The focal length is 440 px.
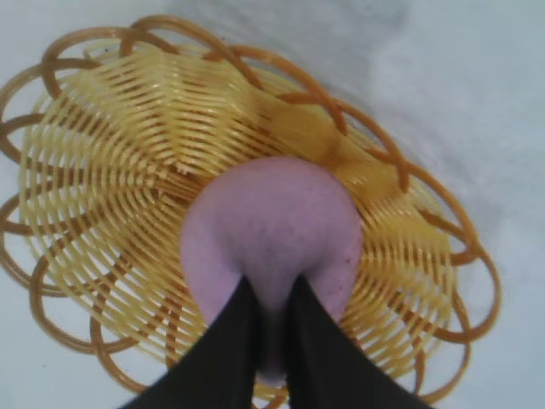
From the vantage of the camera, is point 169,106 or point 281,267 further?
point 169,106

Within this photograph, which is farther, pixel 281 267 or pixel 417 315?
pixel 417 315

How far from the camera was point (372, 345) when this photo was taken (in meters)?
0.166

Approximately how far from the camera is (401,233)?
0.146 m

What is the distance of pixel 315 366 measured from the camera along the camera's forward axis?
0.257ft

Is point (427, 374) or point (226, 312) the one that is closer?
point (226, 312)

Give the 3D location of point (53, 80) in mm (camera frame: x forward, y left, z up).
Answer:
(154, 78, 40)

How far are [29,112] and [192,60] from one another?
0.066 metres

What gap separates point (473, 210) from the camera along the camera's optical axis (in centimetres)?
16.3

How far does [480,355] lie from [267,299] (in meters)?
0.119

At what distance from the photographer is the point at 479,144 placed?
0.513 feet

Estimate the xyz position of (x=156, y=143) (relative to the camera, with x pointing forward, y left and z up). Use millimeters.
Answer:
(157, 43, 18)

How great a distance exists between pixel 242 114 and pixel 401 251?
7.2 centimetres

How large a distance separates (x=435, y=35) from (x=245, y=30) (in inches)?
2.50

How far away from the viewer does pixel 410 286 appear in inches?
6.05

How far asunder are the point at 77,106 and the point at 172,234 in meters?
0.056

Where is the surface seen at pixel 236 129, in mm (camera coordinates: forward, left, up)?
(155, 14, 23)

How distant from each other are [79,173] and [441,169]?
130 mm

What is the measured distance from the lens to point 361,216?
0.153 meters

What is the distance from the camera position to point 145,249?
16.5 cm

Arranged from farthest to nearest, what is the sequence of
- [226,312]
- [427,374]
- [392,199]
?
[427,374]
[392,199]
[226,312]

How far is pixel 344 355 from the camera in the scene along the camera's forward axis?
82 millimetres

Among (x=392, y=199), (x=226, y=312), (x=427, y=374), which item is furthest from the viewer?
(x=427, y=374)
